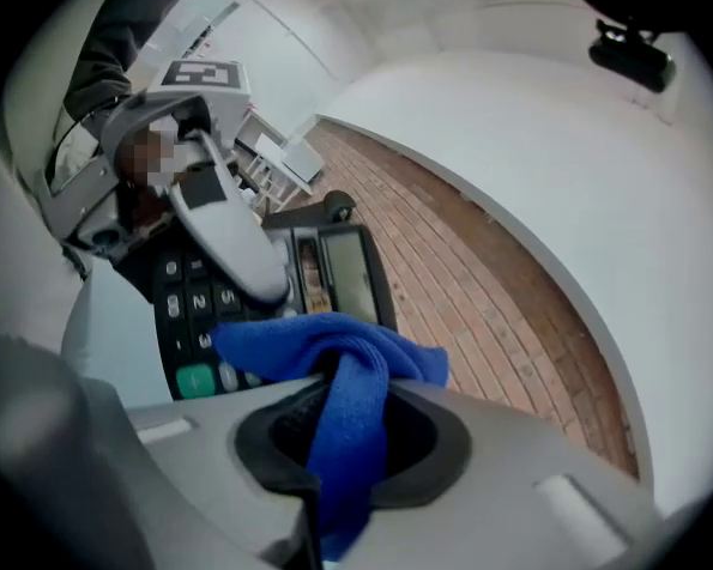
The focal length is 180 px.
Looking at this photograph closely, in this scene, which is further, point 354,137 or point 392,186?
point 354,137

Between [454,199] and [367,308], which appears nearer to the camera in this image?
[367,308]

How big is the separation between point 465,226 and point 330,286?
75.3 centimetres

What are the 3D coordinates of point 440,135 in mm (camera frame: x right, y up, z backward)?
(416, 745, -697)

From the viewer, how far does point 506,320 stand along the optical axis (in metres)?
0.48

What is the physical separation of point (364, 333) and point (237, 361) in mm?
68

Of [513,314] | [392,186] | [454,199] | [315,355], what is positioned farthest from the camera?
[392,186]

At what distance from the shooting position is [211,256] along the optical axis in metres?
0.07

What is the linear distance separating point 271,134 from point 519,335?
418.4cm

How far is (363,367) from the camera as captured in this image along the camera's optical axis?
90 mm

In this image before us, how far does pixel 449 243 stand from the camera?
2.214 ft

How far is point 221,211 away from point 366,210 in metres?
1.05

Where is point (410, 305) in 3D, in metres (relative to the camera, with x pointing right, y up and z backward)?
(0.212, -0.083, -0.691)

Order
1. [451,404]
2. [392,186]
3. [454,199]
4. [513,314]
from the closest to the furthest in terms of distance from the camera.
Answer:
[451,404] < [513,314] < [454,199] < [392,186]

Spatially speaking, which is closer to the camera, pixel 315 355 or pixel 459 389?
pixel 315 355

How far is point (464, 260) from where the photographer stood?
24.42 inches

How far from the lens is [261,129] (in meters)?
2.46

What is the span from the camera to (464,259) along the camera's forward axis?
2.040ft

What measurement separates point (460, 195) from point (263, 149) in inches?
60.91

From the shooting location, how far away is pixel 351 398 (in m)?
0.08

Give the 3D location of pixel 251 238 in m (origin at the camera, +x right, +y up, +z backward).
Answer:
(-0.052, 0.023, -0.081)

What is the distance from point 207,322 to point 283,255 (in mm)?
57

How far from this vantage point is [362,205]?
1.06 m
